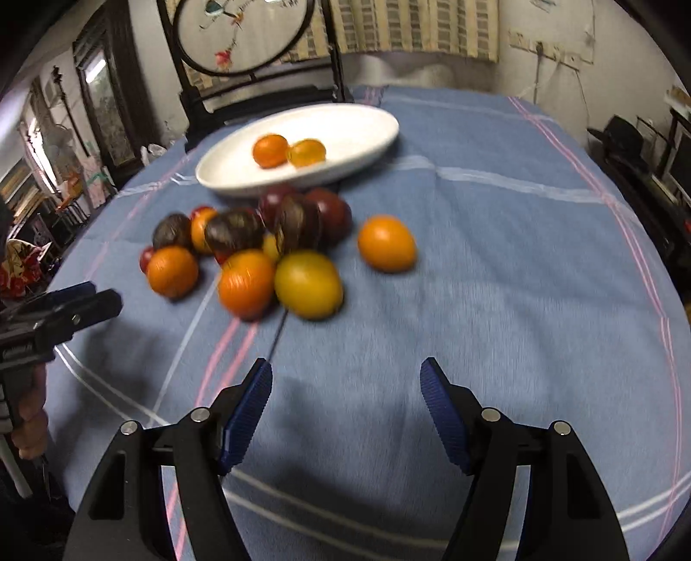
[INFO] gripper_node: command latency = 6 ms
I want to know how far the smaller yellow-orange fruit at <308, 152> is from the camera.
237 millimetres

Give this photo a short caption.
Gripper facing fruit on a blue tablecloth

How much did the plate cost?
I can't tell the plate's price from a photo.

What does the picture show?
A black gripper points at a table with a blue striped cloth, where orange, yellow and dark fruits sit near a white plate holding two more fruits, while another gripper reaches in from the left.

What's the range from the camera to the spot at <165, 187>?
334 millimetres

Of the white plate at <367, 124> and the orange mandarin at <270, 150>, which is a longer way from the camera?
the white plate

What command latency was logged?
The logged command latency was 6 ms.

